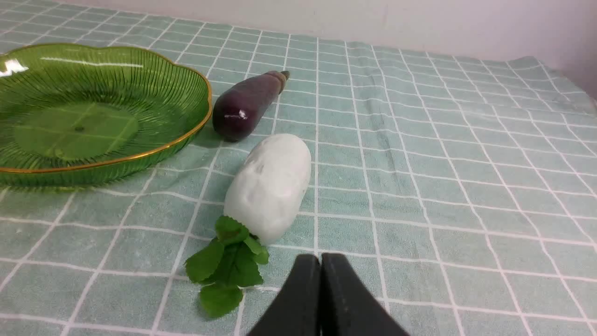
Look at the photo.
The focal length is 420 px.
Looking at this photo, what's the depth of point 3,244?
approx. 28.9 cm

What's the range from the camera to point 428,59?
approx. 71.0 cm

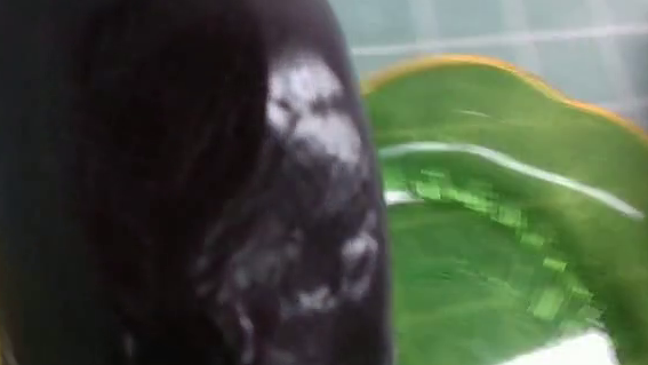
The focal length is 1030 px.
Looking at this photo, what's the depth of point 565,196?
approx. 44.7 cm

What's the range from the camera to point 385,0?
approx. 46.6 cm

